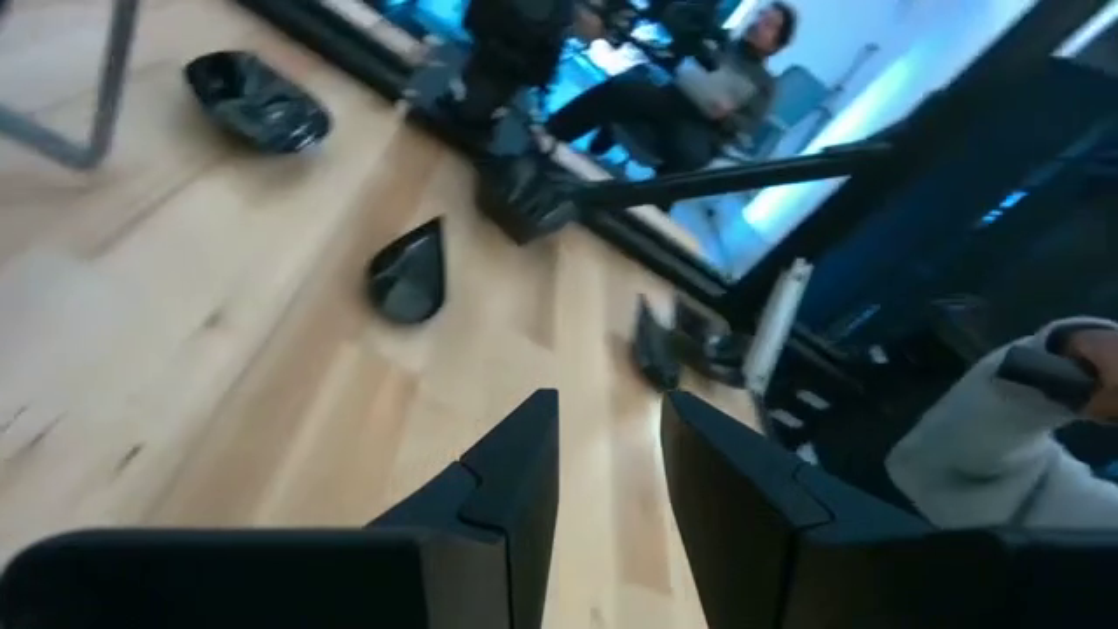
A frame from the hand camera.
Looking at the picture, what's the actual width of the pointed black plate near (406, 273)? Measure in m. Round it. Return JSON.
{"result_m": 0.05}
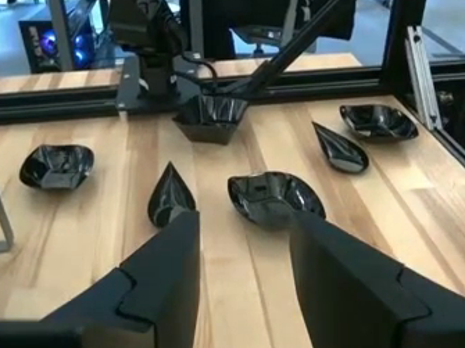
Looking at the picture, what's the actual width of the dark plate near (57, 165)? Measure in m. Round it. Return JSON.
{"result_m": 0.08}
